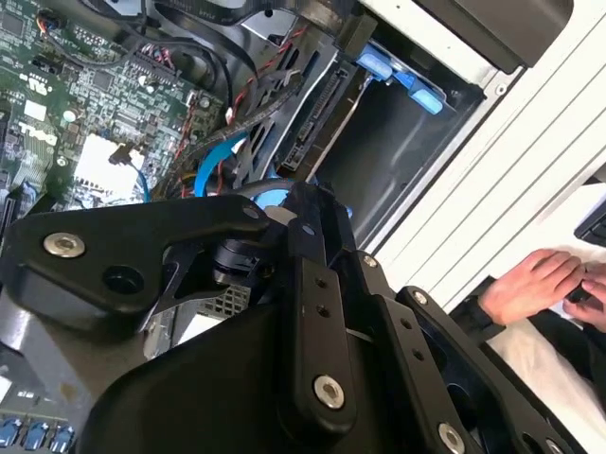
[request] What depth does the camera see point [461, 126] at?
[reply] Its depth is about 0.175 m.
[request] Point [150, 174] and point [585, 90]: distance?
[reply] My estimate is 0.404 m.
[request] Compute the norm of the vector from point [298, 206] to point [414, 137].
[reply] About 0.110 m.
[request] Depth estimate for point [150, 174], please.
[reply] The camera is 0.320 m from point [150, 174].
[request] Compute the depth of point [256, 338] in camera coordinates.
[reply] I'd estimate 0.080 m.
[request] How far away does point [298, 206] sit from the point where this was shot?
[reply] That's 0.136 m.
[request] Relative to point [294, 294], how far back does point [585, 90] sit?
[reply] About 0.259 m.
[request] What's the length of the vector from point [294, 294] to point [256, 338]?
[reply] Best guess: 0.013 m.
